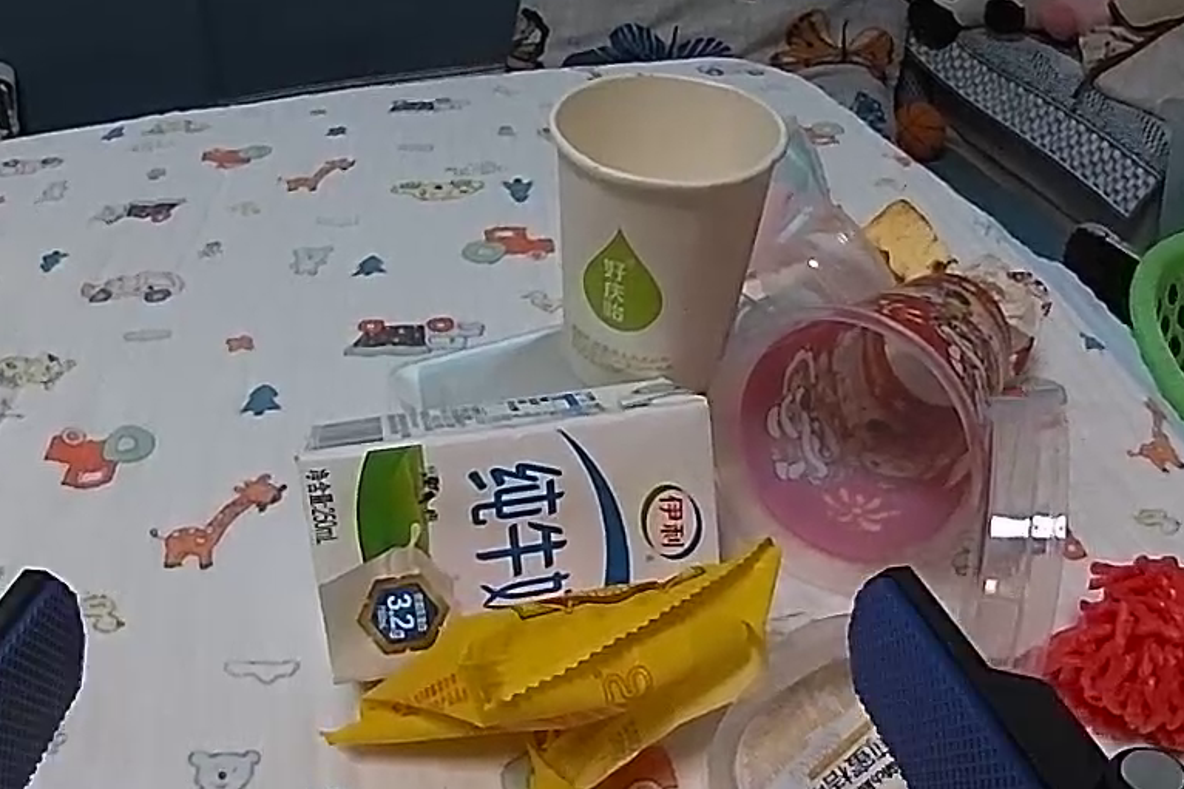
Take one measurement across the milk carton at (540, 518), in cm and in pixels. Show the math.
Physical span ≈ 10.4 cm
Edge pixels: (313, 558), (712, 489)
Apparent span = sqrt((712 - 313)^2 + (558 - 489)^2) = 405 px
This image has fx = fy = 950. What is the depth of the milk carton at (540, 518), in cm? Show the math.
Distance from the camera = focal length * physical span / apparent span = 950 * 10.4 / 405 = 24.4 cm
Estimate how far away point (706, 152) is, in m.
0.287
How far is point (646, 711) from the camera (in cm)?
19.0
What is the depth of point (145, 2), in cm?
129.8
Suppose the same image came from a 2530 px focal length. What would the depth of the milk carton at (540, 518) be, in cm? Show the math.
Distance from the camera = focal length * physical span / apparent span = 2530 * 10.4 / 405 = 65.0 cm
